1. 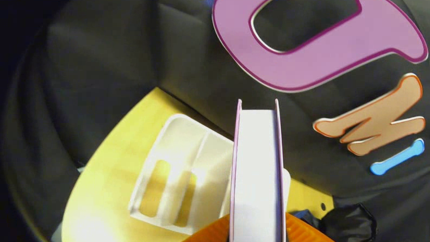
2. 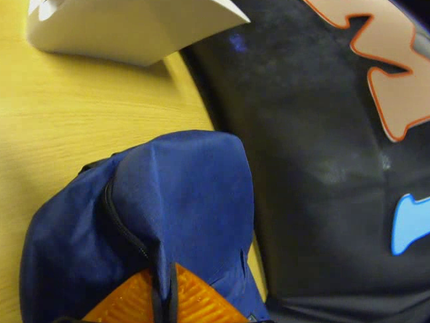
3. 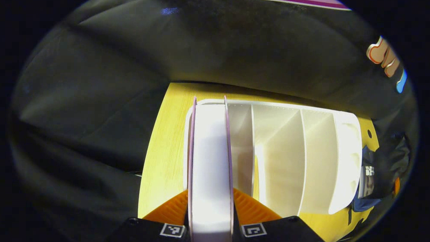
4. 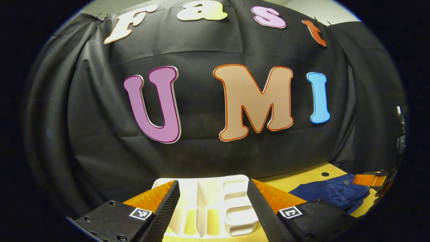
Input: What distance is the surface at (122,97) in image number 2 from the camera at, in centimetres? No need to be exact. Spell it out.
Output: twenty-six centimetres
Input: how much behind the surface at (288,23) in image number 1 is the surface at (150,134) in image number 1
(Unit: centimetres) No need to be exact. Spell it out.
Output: twenty-seven centimetres
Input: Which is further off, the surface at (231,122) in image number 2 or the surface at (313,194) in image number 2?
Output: the surface at (231,122) in image number 2
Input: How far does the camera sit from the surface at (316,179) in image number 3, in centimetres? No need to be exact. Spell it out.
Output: twenty centimetres
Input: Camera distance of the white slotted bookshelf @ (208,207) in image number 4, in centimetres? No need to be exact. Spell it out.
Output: forty-four centimetres
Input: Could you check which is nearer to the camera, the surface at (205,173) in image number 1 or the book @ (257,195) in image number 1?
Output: the book @ (257,195) in image number 1
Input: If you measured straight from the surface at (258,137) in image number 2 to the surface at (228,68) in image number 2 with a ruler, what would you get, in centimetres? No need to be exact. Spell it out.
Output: nineteen centimetres
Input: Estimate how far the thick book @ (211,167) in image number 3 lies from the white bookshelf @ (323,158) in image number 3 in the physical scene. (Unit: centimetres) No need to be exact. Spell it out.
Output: twenty-four centimetres
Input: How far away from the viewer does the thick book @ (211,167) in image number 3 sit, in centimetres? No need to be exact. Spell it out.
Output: ten centimetres
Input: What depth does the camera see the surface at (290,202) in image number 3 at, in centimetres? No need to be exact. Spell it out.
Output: seventeen centimetres
